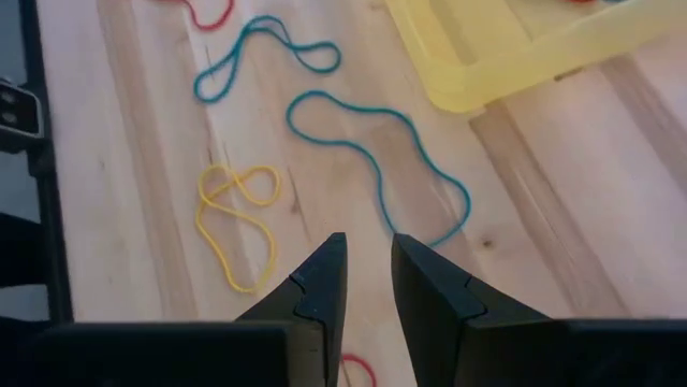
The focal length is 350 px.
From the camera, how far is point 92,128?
0.284m

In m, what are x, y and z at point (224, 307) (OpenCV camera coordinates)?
(-0.076, 0.076, 0.226)

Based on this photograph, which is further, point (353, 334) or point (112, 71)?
point (112, 71)

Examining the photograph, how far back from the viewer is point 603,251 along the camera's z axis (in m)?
0.186

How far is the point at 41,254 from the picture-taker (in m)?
0.267

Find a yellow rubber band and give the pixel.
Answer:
(237, 216)

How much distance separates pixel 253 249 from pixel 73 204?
161mm

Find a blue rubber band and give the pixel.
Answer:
[376,161]

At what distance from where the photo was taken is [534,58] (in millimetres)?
168

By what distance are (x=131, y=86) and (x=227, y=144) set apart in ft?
0.357

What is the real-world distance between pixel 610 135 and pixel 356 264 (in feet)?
0.537

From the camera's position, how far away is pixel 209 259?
0.772 feet

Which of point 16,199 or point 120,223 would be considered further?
point 16,199

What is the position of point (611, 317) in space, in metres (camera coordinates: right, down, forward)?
(0.139, 0.065, 0.179)

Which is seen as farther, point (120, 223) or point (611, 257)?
point (120, 223)

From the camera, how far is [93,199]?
0.879 feet

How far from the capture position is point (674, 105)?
19.3 cm

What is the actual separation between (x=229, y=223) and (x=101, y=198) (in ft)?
0.371

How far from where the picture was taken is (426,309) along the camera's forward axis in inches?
2.99
